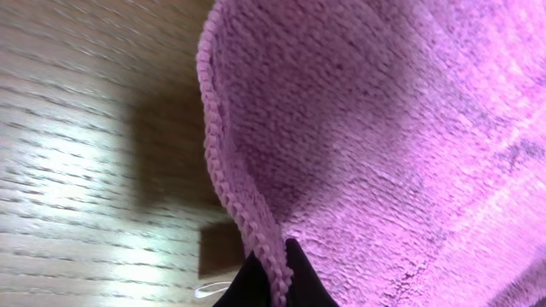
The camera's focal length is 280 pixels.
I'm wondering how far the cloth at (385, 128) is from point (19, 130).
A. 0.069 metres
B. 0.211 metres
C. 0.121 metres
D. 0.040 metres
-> C
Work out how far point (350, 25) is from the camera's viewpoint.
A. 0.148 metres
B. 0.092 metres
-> B
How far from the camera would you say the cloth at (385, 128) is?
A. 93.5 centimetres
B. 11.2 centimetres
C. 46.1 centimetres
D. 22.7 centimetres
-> B
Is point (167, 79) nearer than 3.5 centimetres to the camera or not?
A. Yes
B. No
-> B
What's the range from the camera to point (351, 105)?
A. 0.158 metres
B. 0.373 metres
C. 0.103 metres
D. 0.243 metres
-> C
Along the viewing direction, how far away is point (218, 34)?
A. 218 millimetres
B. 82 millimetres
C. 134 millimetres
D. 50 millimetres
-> B
